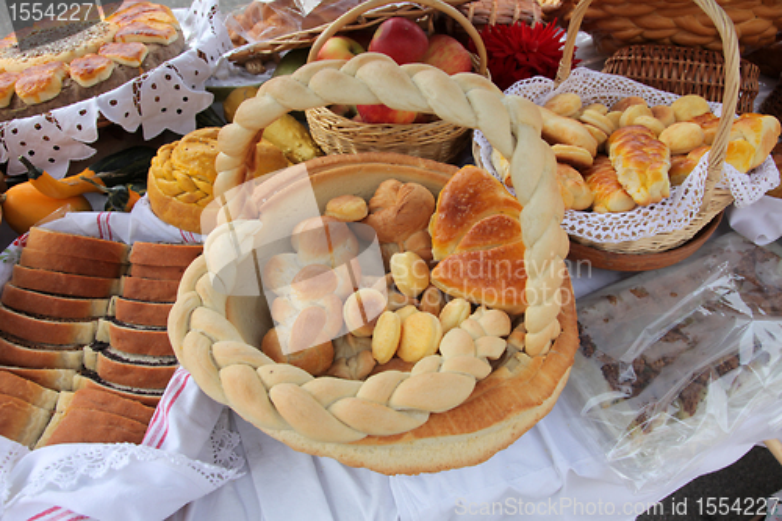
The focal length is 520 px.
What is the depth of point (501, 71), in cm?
79.6
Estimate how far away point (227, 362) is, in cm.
38.5
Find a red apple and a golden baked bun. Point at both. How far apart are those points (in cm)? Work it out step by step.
Red apple: at (399, 39), depth ≈ 67.2 cm
Golden baked bun: at (479, 241), depth ≈ 48.0 cm
Offset across the image ≈ 27.9 cm
Depth offset = 67.2 − 48.0 = 19.2 cm
Total distance = √(offset across the image² + depth offset²) = √(27.9² + 19.2²) = 33.9 cm
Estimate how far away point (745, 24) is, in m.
0.755
